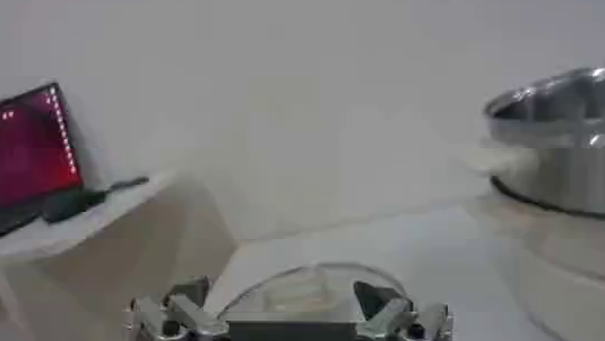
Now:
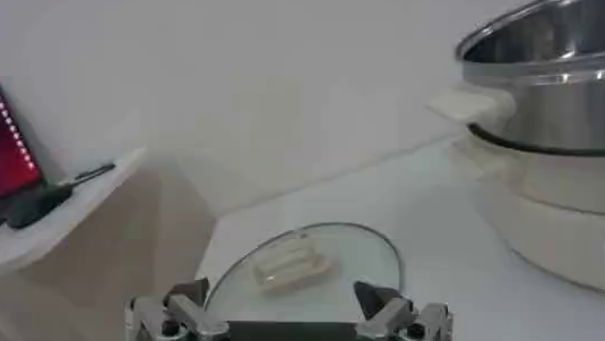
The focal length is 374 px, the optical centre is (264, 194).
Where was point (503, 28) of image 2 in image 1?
[535, 96]
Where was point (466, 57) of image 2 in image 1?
[495, 116]
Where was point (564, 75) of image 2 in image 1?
[592, 137]
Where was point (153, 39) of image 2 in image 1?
[203, 68]
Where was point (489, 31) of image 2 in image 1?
[520, 96]
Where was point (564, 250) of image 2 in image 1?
[585, 321]
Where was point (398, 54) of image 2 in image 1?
[435, 110]
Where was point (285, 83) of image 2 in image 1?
[321, 123]
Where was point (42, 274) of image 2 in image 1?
[63, 275]
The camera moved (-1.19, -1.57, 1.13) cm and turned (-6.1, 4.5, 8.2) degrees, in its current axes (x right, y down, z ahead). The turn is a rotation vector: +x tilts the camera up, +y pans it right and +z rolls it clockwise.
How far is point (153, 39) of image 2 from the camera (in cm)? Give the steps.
Match in image 1: (203, 68)
Lens distortion: small
Without the rotation = (203, 68) rotated by (6.1, -4.5, -8.2) degrees = (148, 32)
Shift in y = 32 - 39 = -7 px, too small to triangulate
Depth ~ 70.8 cm
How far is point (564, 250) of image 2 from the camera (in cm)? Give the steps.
Match in image 1: (585, 321)
Lens distortion: small
Without the rotation = (585, 321) rotated by (6.1, -4.5, -8.2) degrees = (541, 231)
Shift in x = 541 - 564 = -23 px
Pixels from centre = 541 - 264 = 277 px
Depth = (focal length * move right - pixels from centre * move ahead) / shift = (374 * (-1.19) - 277 * 1.13) / (-23) = (-445.06 - 313.01) / (-23) = -758.07 / (-23) = 33.0 cm
